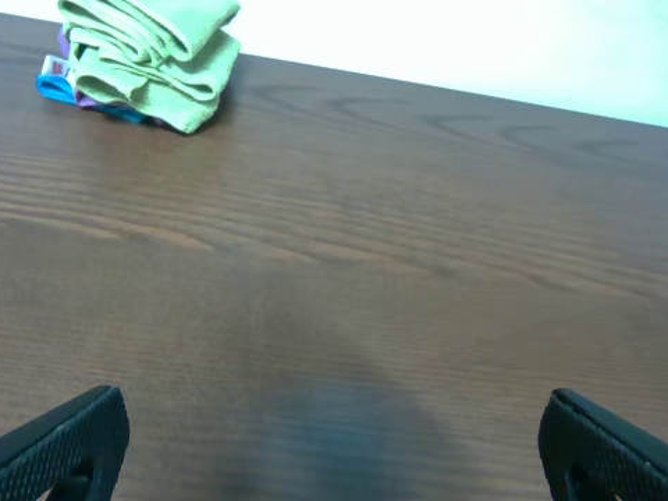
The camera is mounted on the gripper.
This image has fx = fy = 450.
The off-center distance of the green cloth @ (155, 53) from the gripper centerline is 143 mm left.
In the eye-in-hand camera, the up/down gap between the gripper's aim and the green cloth is 55 mm up.
To be level with the green cloth, the gripper must still advance 330 mm.
